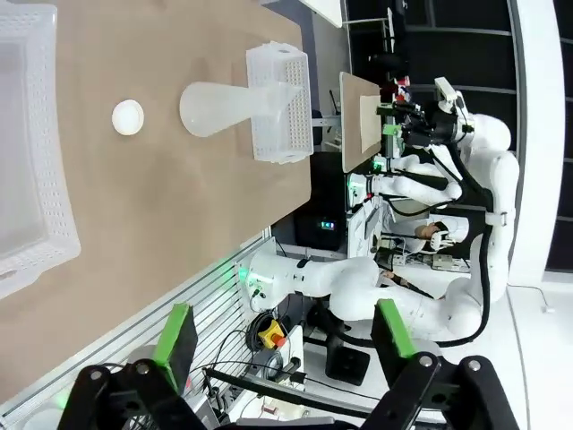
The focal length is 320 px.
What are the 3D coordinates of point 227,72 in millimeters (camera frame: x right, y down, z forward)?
(-123, -319, 639)

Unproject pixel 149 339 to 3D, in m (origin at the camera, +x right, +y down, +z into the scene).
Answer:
(-0.315, 0.274, 0.676)

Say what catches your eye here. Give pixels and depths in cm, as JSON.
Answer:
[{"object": "white basket", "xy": [31, 171], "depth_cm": 30.5}, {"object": "frosted conical flask", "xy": [219, 107], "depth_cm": 50.8}, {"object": "small white cap", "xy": [128, 117], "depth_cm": 42.9}]

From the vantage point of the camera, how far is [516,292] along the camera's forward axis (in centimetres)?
373.1

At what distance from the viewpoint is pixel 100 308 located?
41.6cm

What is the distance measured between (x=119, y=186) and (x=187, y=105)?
0.618 ft

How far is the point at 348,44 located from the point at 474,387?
514.5cm

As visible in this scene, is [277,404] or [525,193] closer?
[277,404]

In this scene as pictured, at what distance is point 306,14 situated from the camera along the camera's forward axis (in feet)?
9.99

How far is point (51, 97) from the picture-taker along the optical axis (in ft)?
0.84

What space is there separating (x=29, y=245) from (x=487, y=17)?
17.762ft

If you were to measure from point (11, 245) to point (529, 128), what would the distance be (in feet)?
16.44

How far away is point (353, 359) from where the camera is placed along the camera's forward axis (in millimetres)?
2868

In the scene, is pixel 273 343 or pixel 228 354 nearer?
pixel 228 354

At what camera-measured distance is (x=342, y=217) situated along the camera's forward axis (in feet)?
9.10

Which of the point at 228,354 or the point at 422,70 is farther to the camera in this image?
the point at 422,70

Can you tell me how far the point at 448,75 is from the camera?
157.39 inches

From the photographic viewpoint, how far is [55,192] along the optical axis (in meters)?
0.29
